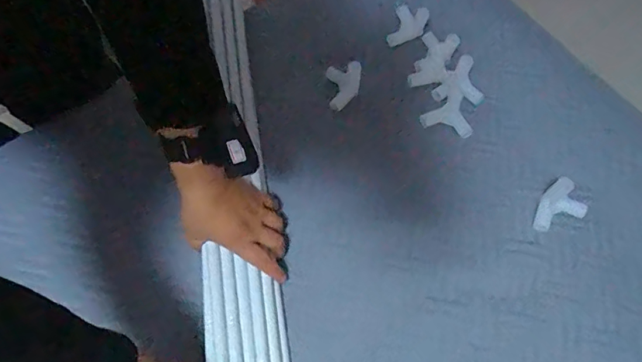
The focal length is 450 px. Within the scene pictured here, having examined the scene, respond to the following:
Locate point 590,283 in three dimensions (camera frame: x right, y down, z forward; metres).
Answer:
(0.330, 0.125, 0.552)

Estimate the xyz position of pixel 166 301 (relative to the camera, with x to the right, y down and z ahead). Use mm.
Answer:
(-200, 156, 585)

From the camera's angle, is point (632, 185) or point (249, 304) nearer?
point (249, 304)

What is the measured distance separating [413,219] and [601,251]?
0.770 feet

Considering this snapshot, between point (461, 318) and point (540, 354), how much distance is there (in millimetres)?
93

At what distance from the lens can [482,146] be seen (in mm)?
630

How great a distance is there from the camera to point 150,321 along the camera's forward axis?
566mm

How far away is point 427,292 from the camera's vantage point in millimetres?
562

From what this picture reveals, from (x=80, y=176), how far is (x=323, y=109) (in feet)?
1.151

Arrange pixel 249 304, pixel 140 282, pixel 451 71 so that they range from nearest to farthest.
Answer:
1. pixel 249 304
2. pixel 140 282
3. pixel 451 71

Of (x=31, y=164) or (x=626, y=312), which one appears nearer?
(x=626, y=312)

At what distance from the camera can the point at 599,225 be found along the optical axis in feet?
1.904

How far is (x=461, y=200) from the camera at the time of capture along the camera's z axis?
0.609 m

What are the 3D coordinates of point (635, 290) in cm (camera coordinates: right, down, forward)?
(38.2, 13.3, 54.9)

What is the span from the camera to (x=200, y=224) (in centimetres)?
50.4

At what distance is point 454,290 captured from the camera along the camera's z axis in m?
0.562

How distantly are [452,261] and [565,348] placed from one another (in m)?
0.156

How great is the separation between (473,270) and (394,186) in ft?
0.490

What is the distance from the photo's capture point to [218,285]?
51.9 cm

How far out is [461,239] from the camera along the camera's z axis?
0.591 m

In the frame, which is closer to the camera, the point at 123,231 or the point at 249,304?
the point at 249,304

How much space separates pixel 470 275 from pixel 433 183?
0.430 ft

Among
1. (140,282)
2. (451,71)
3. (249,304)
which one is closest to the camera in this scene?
(249,304)
